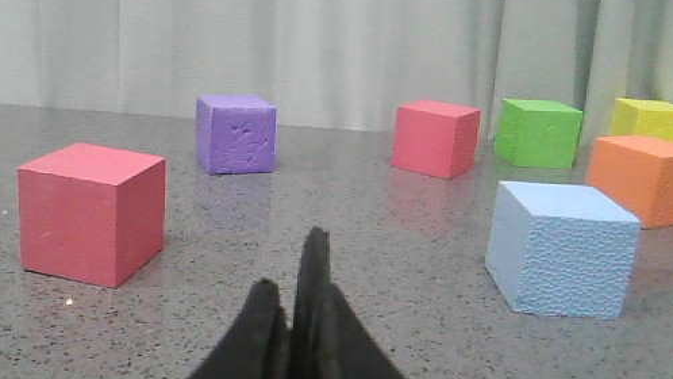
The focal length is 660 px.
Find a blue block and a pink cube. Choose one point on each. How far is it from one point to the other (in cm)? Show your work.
Blue block: pixel (564, 241), depth ≈ 36.2 cm
Pink cube: pixel (92, 201), depth ≈ 35.5 cm
Gap across the image ≈ 25.5 cm
Depth gap = 36.2 - 35.5 = 0.7 cm
Total distance = sqrt(gap across the image^2 + depth gap^2) = sqrt(25.5^2 + 0.7^2) = 25.5 cm
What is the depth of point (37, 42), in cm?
77.1
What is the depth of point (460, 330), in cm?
34.8
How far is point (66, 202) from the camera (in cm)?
35.9
